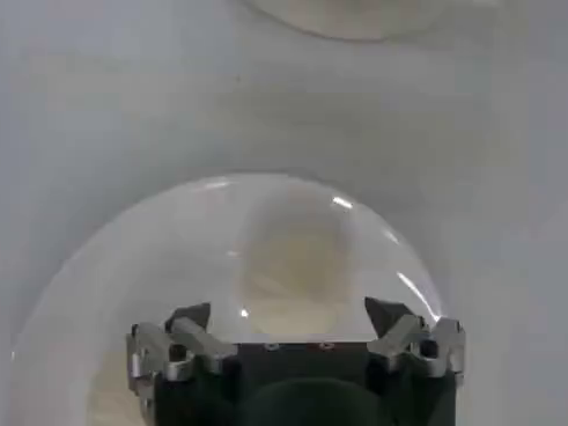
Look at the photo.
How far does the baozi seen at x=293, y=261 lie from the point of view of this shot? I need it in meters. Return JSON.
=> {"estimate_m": 0.279}
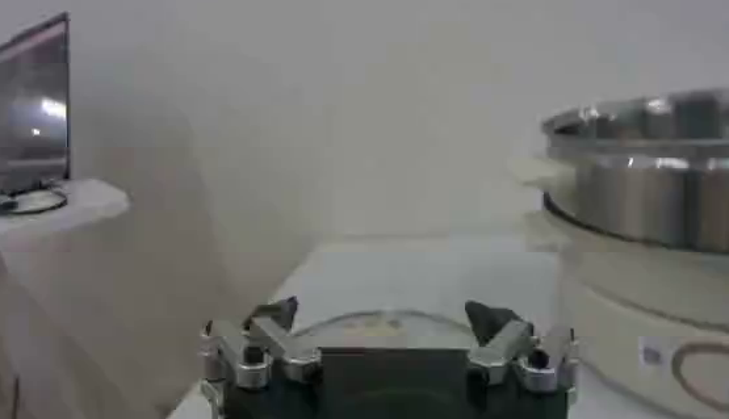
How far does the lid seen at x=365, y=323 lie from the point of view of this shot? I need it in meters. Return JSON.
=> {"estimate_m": 0.540}
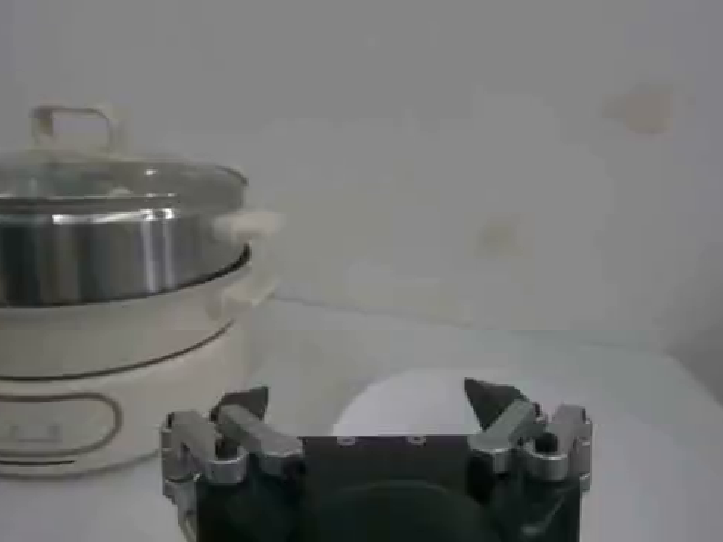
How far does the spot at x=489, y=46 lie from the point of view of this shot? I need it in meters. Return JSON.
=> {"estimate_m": 0.619}
